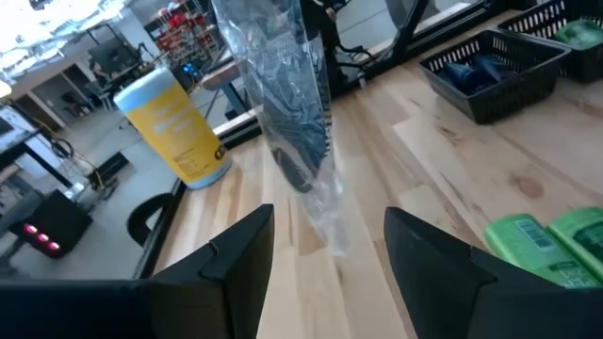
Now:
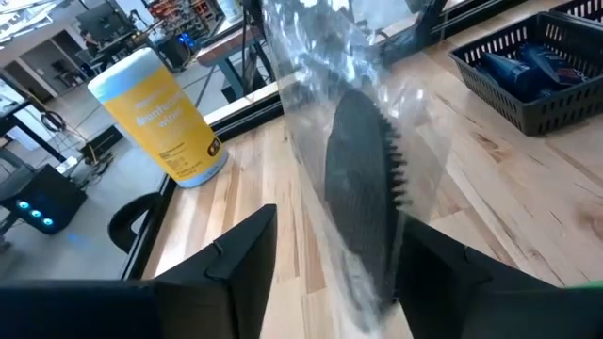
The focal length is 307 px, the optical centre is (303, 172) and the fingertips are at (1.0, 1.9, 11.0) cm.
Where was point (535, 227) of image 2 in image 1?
[479, 190]
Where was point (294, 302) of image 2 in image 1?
[288, 267]
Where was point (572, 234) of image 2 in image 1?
[504, 192]
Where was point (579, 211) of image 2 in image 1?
[512, 176]
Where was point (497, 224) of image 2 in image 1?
[451, 191]
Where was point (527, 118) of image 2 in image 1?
[473, 108]
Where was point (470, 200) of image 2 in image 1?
[432, 176]
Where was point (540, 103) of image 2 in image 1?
[480, 95]
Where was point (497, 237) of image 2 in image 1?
[450, 201]
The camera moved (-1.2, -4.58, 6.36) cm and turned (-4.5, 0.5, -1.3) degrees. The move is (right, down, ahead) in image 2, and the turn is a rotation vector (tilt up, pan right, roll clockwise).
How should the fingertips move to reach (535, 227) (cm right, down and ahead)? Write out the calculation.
Same point in image 1: (479, 190)
Lens distortion: small
Corrected for the turn = (479, 190) rotated by (4.5, -0.5, 1.3) degrees = (475, 170)
Parallax in x = 475 − 535 = -60 px
Pixels from centre = 475 − 303 = 172 px
Depth = (focal length × move right − pixels from centre × move ahead) ÷ parallax = (307 × (-1.2) − 172 × 6.36) ÷ (-60) = (-368.4 − 1093.92) ÷ (-60) = -1462.32 ÷ (-60) = 24.4 cm
Right of the camera ≈ 18.8 cm
Down from the camera ≈ 4.4 cm
From the fingertips = (right, down, depth) − fingertips = (18.8, 4.4, 24.4) − (1.0, 1.9, 11.0) = (17.8, 2.5, 13.4) cm
Between the fingers? no
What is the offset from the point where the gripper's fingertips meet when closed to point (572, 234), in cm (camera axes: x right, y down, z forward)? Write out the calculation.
Same point in image 1: (504, 192)
Lens distortion: small
Corrected for the turn = (504, 192) rotated by (4.5, -0.5, 1.3) degrees = (499, 172)
Parallax in x = 499 − 572 = -73 px
Pixels from centre = 499 − 303 = 196 px
Depth = (focal length × move right − pixels from centre × move ahead) ÷ parallax = (307 × (-1.2) − 196 × 6.36) ÷ (-73) = (-368.4 − 1246.56) ÷ (-73) = -1614.96 ÷ (-73) = 22.1 cm
Right of the camera ≈ 19.6 cm
Down from the camera ≈ 4.5 cm
From the fingertips = (right, down, depth) − fingertips = (19.6, 4.5, 22.1) − (1.0, 1.9, 11.0) = (18.6, 2.6, 11.1) cm
Between the fingers? no
